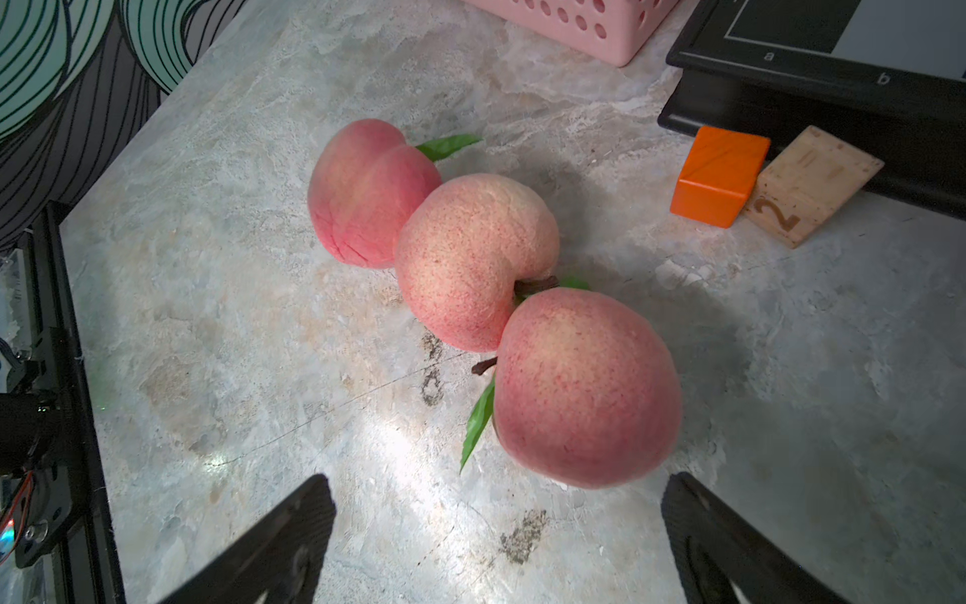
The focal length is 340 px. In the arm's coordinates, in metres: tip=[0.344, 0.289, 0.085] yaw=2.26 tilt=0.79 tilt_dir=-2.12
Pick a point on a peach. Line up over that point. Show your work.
Peach: pixel (481, 237)
Going straight down, the gripper lands at: (519, 472)
Error right in the picture ~ -0.011 m
Error up in the picture ~ 0.082 m
Picture right, in the arm's axes = (cos(yaw), sin(yaw)) = (cos(2.26), sin(2.26)) = (-0.636, 0.772)
Picture up, in the arm's axes = (-sin(yaw), cos(yaw)) = (-0.772, -0.636)
Move = error right * picture right + error up * picture up = -0.011 * (-0.636, 0.772) + 0.082 * (-0.772, -0.636) = (-0.056, -0.061) m
Target = tip + move = (0.344, 0.289) + (-0.056, -0.061) = (0.288, 0.228) m
Length of the move = sqrt((-0.056)**2 + (-0.061)**2) = 0.083 m
Lined up before the move (within 0.02 m)? 0.083 >= 0.02, so no
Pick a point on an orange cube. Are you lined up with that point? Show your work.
Orange cube: pixel (726, 158)
Going straight down, the gripper lands at: (519, 472)
Error right in the picture ~ 0.090 m
Error up in the picture ~ 0.122 m
Picture right, in the arm's axes = (cos(yaw), sin(yaw)) = (cos(2.26), sin(2.26)) = (-0.636, 0.772)
Picture up, in the arm's axes = (-sin(yaw), cos(yaw)) = (-0.772, -0.636)
Move = error right * picture right + error up * picture up = 0.090 * (-0.636, 0.772) + 0.122 * (-0.772, -0.636) = (-0.151, -0.008) m
Target = tip + move = (0.344, 0.289) + (-0.151, -0.008) = (0.193, 0.281) m
Length of the move = sqrt((-0.151)**2 + (-0.008)**2) = 0.151 m
Lined up (within 0.02 m)? 0.151 >= 0.02, so no
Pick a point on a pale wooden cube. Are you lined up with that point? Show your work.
Pale wooden cube: pixel (820, 170)
Going straight down, the gripper lands at: (519, 472)
Error right in the picture ~ 0.121 m
Error up in the picture ~ 0.109 m
Picture right, in the arm's axes = (cos(yaw), sin(yaw)) = (cos(2.26), sin(2.26)) = (-0.636, 0.772)
Picture up, in the arm's axes = (-sin(yaw), cos(yaw)) = (-0.772, -0.636)
Move = error right * picture right + error up * picture up = 0.121 * (-0.636, 0.772) + 0.109 * (-0.772, -0.636) = (-0.161, 0.024) m
Target = tip + move = (0.344, 0.289) + (-0.161, 0.024) = (0.183, 0.313) m
Length of the move = sqrt((-0.161)**2 + 0.024**2) = 0.163 m
Lined up (within 0.02 m)? 0.163 >= 0.02, so no
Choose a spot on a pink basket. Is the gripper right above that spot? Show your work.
Pink basket: pixel (605, 28)
Going straight down, the gripper lands at: (519, 472)
Error right in the picture ~ 0.045 m
Error up in the picture ~ 0.214 m
Picture right, in the arm's axes = (cos(yaw), sin(yaw)) = (cos(2.26), sin(2.26)) = (-0.636, 0.772)
Picture up, in the arm's axes = (-sin(yaw), cos(yaw)) = (-0.772, -0.636)
Move = error right * picture right + error up * picture up = 0.045 * (-0.636, 0.772) + 0.214 * (-0.772, -0.636) = (-0.194, -0.101) m
Target = tip + move = (0.344, 0.289) + (-0.194, -0.101) = (0.150, 0.188) m
Length of the move = sqrt((-0.194)**2 + (-0.101)**2) = 0.219 m
Lined up (within 0.02 m)? 0.219 >= 0.02, so no
